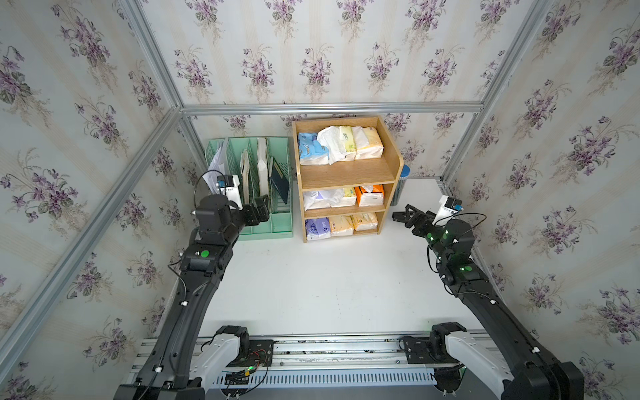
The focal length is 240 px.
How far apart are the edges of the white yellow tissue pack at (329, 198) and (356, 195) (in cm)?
10.6
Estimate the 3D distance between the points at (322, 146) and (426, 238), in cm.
42.8
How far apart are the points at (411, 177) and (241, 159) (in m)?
0.84
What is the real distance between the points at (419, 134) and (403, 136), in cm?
7.0
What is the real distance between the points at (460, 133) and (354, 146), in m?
0.57
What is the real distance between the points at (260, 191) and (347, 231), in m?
0.39
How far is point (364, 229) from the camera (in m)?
1.00
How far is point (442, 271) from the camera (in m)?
0.60
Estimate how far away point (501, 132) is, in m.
0.91
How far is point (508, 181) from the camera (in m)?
0.88
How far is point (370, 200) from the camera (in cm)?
87.5
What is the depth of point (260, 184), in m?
0.97
